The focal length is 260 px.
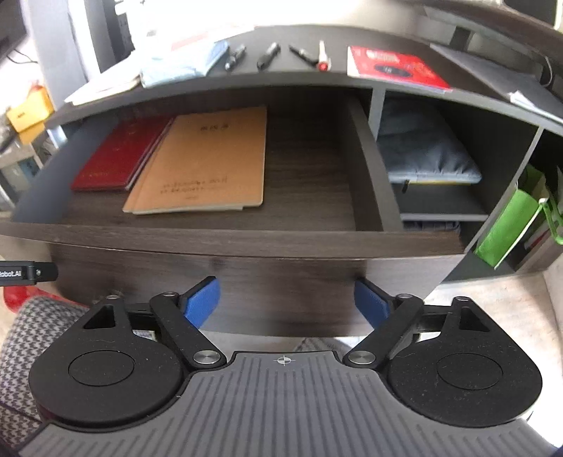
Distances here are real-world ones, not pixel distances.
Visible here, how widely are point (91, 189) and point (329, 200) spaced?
0.396m

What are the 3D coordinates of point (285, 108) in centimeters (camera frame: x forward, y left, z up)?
(45.8, 0.4, 22.4)

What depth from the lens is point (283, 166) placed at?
0.375 meters

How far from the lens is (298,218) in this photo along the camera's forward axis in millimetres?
314

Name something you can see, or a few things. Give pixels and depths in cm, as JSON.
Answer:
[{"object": "worktop", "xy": [302, 76], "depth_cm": 26.9}, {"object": "red booklet", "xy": [394, 69], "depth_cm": 28.4}]

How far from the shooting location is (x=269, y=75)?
27.0cm

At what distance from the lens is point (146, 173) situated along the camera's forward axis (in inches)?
14.72

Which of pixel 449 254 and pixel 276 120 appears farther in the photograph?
pixel 276 120

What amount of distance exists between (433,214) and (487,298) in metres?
0.418

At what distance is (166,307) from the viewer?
0.082 metres

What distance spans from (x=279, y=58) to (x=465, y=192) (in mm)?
484

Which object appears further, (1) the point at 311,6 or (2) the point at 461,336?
(1) the point at 311,6

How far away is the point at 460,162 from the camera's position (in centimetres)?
47.5

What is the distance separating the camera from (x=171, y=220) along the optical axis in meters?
0.319

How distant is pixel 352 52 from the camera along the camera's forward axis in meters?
0.333

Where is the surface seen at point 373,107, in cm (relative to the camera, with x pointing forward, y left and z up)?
(30.9, -11.4, 15.8)

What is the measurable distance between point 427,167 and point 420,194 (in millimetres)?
60

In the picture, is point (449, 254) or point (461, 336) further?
point (449, 254)
